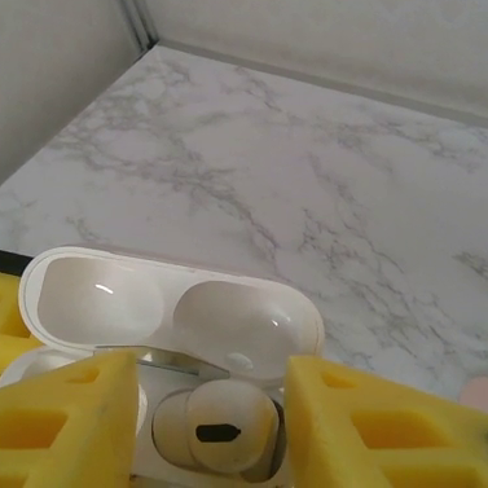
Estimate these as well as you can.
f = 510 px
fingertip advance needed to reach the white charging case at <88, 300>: 1.3 cm.
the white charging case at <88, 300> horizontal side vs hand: Left.
